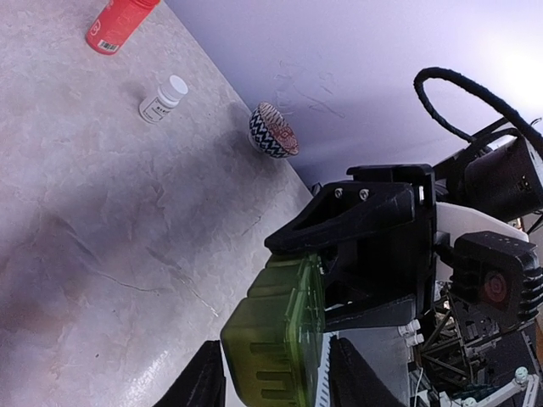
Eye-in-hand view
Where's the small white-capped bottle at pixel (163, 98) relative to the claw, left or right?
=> left
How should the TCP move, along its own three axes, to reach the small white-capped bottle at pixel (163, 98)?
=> left 12.3 centimeters, up 5.8 centimeters, forward 26.9 centimeters
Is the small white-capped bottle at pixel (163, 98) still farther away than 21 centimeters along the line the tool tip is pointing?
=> yes
